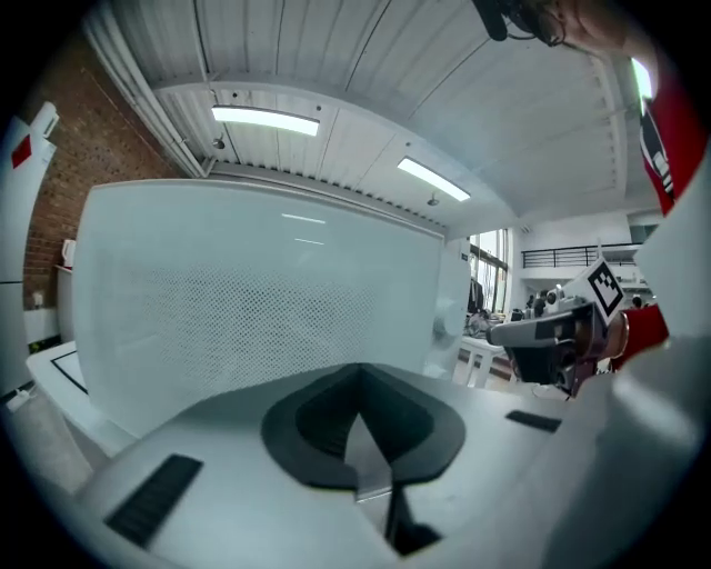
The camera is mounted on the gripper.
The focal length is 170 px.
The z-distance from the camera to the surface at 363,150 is 1.81 m.
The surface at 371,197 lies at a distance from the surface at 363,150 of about 1.17 m.
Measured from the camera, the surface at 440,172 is 1.93 m away.
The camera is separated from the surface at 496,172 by 1.55 m.
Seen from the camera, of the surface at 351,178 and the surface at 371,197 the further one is the surface at 371,197.
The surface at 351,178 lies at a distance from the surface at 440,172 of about 1.36 m.
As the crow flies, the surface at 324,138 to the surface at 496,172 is 2.24 m.
